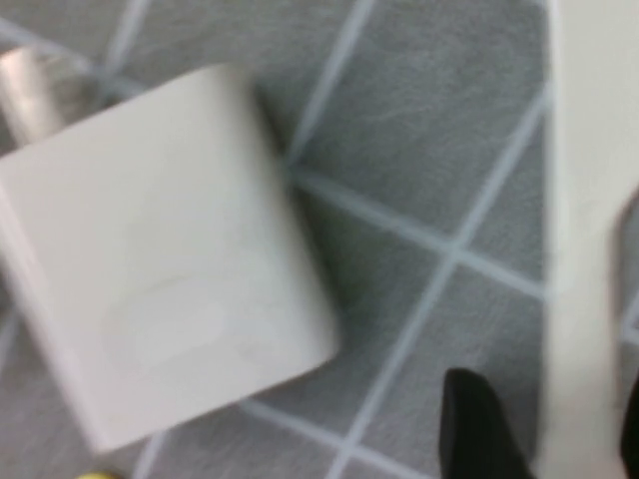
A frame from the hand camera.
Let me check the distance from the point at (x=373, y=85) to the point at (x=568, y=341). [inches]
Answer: Somewhere around 2.6 inches.
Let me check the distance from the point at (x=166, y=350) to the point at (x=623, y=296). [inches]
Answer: Somewhere around 3.5 inches.
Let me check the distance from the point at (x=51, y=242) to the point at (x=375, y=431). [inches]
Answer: Somewhere around 3.0 inches.
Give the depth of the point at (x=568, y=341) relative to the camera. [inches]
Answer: It's 4.9 inches away.
